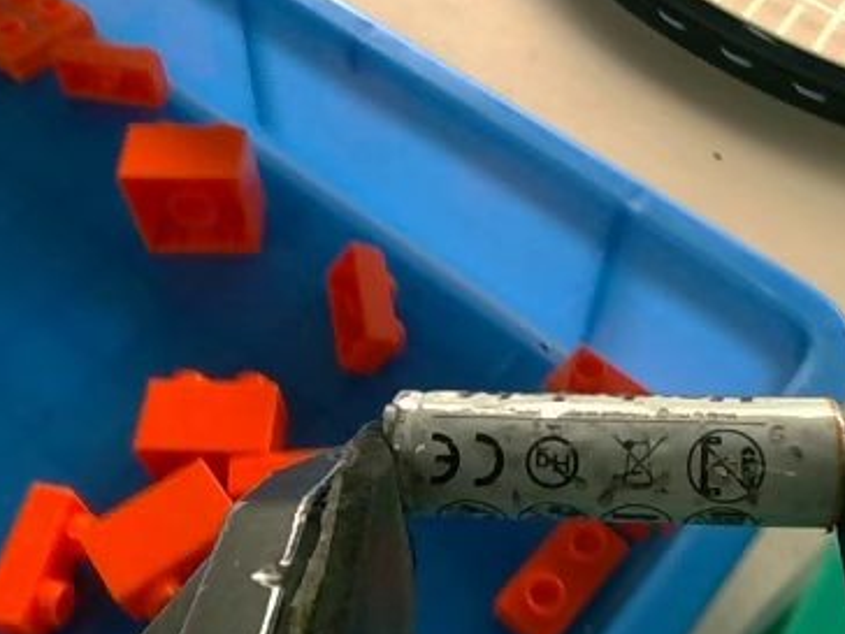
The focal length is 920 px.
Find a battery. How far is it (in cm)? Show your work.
Position in the image: (614, 458)
Edge pixels: (612, 520), (616, 397)
Size in pixels = sqrt((616 - 612)^2 + (520 - 397)^2) = 123 px
True size: about 1.3 cm
Depth = focal length * true size / size in pixels = 920 * 1.3 / 123 = 9.7 cm
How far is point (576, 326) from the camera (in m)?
0.22
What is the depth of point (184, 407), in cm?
20.2
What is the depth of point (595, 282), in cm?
20.6
